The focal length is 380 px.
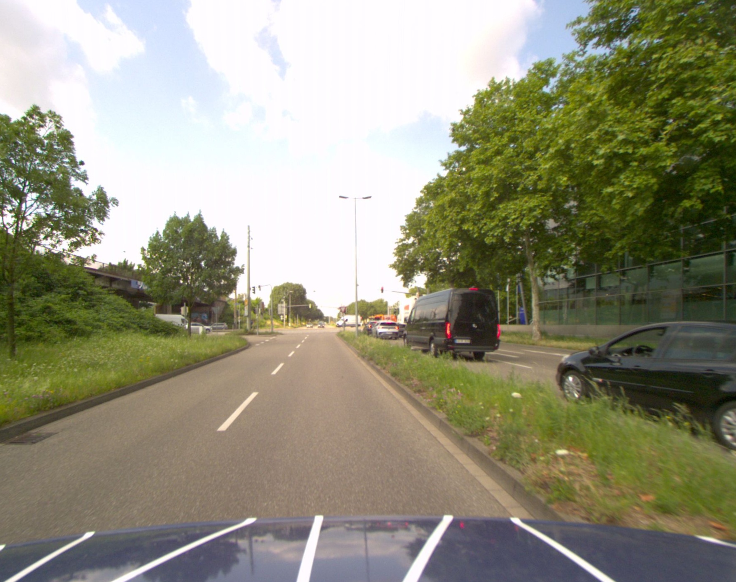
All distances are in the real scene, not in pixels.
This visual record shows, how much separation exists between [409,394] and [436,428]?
1856mm

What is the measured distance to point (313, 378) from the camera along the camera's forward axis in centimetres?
1103

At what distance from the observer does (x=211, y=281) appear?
23.1 metres

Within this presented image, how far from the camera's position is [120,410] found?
700cm

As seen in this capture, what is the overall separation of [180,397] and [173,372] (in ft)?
11.4

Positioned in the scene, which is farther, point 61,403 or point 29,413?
point 61,403

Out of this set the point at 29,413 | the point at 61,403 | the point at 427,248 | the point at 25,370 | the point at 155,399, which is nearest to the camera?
the point at 29,413

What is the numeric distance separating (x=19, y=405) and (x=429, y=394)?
23.6 feet

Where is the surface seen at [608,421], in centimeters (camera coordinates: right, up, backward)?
(279, -156, -479)

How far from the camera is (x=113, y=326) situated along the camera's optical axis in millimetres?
18897

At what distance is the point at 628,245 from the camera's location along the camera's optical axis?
79.2ft

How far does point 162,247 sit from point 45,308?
906cm

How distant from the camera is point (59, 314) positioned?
49.7 feet

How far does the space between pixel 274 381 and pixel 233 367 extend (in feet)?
13.2

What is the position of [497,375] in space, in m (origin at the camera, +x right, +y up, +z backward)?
(3.89, -2.64, -12.19)

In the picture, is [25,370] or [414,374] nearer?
[414,374]

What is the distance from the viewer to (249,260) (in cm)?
4467

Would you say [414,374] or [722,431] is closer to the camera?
[722,431]

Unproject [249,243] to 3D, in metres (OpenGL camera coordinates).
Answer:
(-14.41, 5.61, -44.76)

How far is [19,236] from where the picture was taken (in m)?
9.93

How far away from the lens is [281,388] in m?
9.38

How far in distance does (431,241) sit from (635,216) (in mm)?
18936

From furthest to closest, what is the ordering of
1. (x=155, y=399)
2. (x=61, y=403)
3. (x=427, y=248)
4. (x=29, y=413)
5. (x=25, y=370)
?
(x=427, y=248) → (x=25, y=370) → (x=155, y=399) → (x=61, y=403) → (x=29, y=413)
